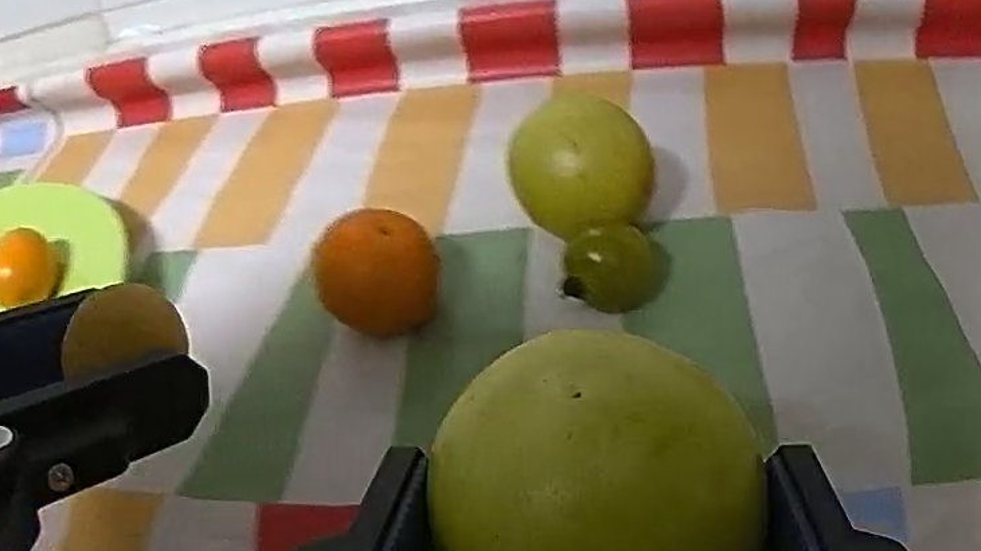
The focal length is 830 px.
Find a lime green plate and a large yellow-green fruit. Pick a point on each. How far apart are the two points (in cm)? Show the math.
Lime green plate: pixel (82, 223), depth ~ 30.4 cm
Large yellow-green fruit: pixel (597, 479), depth ~ 9.6 cm
Offset across the image ~ 22.2 cm
Depth offset = 30.4 - 9.6 = 20.8 cm
Total distance = sqrt(offset across the image**2 + depth offset**2) = sqrt(22.2**2 + 20.8**2) = 30.4 cm
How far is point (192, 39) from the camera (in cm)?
37.3
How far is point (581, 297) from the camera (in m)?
0.256
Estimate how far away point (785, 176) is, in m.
0.308
